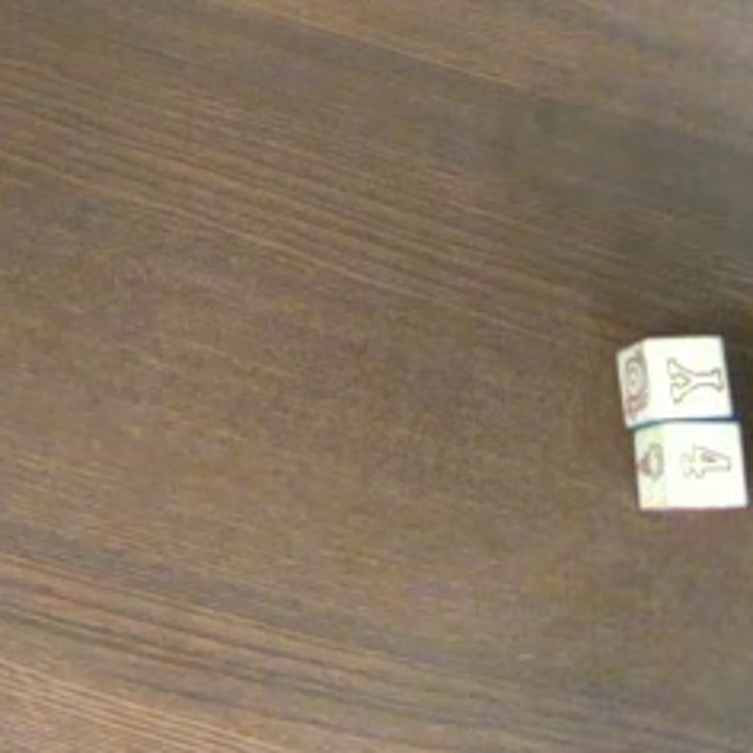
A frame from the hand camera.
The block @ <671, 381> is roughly 3.8 centimeters across.
